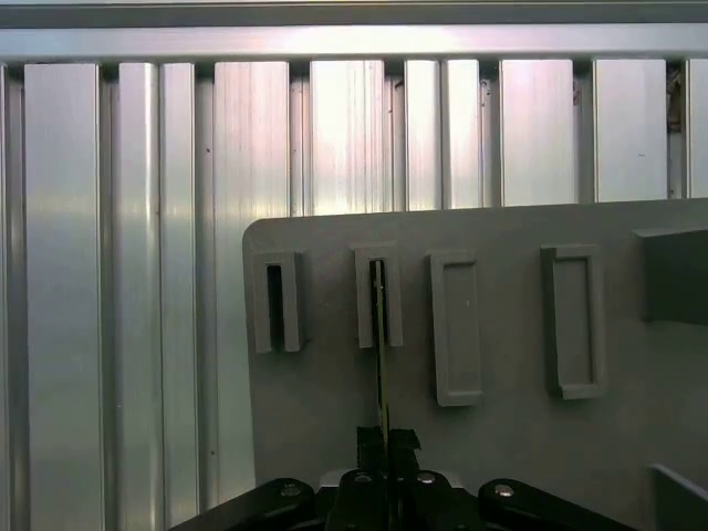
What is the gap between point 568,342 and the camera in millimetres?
167

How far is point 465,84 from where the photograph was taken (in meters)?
0.183

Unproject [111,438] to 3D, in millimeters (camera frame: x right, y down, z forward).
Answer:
(-102, 70, 183)

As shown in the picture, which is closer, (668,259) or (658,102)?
(668,259)

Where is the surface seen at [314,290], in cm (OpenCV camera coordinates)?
(-1.5, 0.7, 17.4)

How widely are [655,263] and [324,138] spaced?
140 mm

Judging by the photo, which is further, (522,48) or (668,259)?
(522,48)

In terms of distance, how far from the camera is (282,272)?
0.152 m

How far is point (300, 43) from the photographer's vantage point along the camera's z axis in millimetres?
182

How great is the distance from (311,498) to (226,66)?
166 mm

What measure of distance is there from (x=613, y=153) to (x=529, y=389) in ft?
0.344

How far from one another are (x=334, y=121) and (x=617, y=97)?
120mm

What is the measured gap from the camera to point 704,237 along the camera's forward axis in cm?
14.4

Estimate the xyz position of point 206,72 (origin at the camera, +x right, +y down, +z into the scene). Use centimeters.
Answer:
(-6.2, -8.5, 18.5)

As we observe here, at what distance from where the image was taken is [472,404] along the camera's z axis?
164 millimetres

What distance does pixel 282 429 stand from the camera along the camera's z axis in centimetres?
17.6

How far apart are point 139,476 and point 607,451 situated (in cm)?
19.3

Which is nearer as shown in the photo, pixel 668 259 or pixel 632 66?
pixel 668 259

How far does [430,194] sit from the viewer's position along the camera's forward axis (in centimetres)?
18.2

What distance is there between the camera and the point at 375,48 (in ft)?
0.597

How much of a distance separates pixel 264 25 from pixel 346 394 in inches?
6.14
